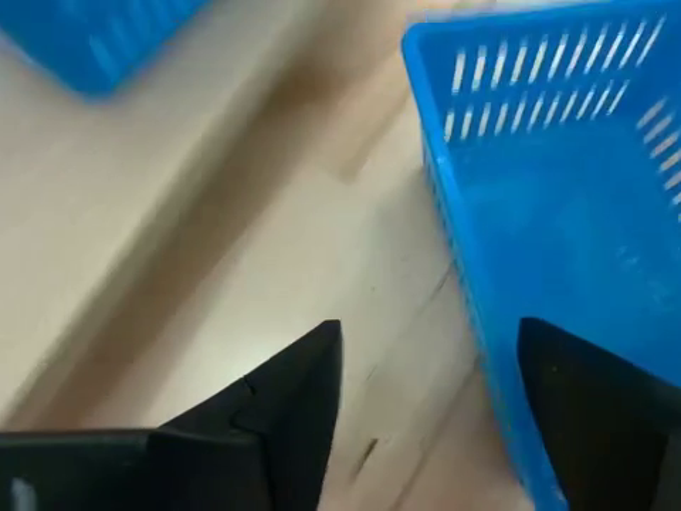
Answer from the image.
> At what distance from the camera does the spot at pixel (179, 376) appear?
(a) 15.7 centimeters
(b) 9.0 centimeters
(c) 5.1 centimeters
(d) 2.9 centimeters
(a)
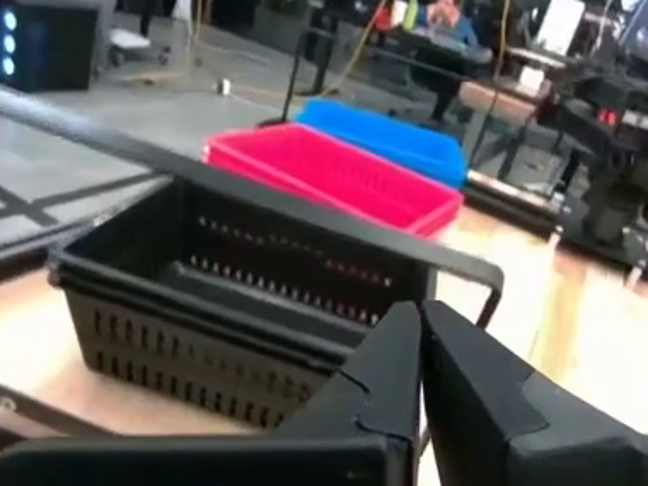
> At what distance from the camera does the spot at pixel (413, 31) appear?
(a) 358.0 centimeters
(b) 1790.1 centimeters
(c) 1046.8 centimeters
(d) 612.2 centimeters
(a)
